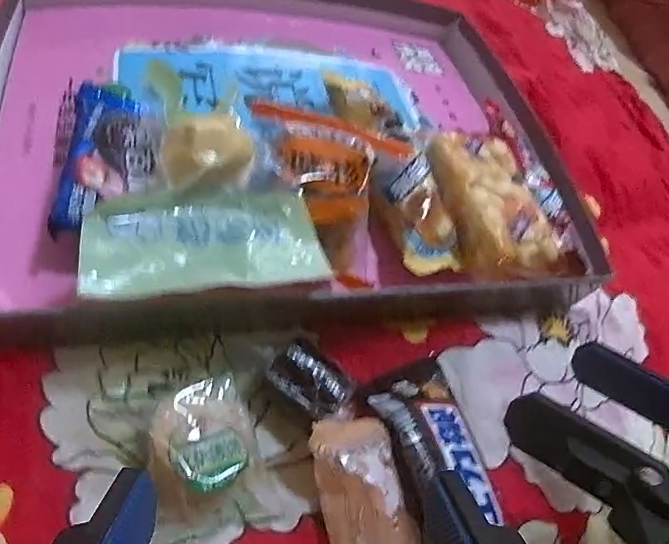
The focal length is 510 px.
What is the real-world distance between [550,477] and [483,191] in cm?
13.5

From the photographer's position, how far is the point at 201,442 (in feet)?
0.479

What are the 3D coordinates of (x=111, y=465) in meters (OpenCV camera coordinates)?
(-0.074, 0.063, 0.149)

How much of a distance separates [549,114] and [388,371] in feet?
0.845

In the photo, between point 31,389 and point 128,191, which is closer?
point 31,389

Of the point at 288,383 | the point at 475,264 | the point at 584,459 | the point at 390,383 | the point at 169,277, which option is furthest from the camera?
the point at 475,264

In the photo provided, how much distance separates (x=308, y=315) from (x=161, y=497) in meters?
0.082

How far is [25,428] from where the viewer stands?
0.463 feet

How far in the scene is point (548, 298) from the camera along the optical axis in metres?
0.238

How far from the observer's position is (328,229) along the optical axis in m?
0.184

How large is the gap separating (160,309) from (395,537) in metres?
0.107

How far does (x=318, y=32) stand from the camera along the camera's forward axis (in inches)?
12.10

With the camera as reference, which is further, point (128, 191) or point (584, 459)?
point (128, 191)

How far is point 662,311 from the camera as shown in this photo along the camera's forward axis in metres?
0.287

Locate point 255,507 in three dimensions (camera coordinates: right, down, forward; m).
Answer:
(-0.026, 0.080, 0.160)

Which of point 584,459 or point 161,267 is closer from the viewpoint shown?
point 584,459

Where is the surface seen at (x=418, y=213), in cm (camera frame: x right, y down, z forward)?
(3.6, -2.6, 21.9)

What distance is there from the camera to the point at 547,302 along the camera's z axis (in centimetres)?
24.4

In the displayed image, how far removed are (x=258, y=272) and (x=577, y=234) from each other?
19.5cm

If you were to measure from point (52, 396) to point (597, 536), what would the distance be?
0.775 ft

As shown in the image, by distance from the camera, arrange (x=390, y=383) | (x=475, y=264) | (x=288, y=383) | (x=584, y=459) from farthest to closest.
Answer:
(x=475, y=264), (x=390, y=383), (x=288, y=383), (x=584, y=459)

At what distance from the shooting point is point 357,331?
20.4 centimetres

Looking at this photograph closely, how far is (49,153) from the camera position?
0.642 feet
